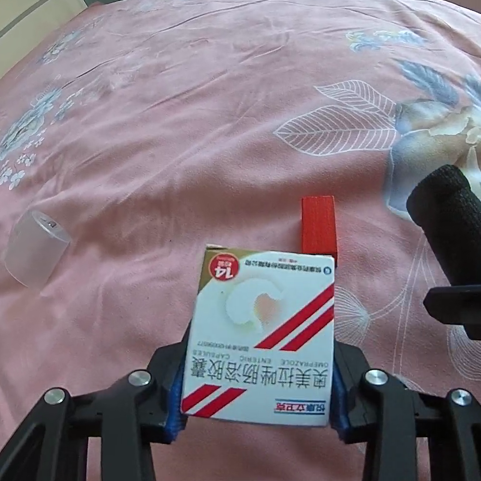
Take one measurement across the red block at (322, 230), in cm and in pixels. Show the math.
Real size ≈ 2.0 cm
Endpoints: (300, 231), (336, 230)
Size in pixels = √((336 - 300)² + (231 - 230)²) = 36 px
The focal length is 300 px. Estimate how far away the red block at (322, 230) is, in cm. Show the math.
Distance = focal length · real size / size in pixels = 300 · 2.0 / 36 = 16.7 cm
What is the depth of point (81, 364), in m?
0.17
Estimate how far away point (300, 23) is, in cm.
31.6
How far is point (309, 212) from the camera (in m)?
0.17
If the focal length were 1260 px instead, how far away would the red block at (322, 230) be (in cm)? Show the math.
Distance = focal length · real size / size in pixels = 1260 · 2.0 / 36 = 70.0 cm
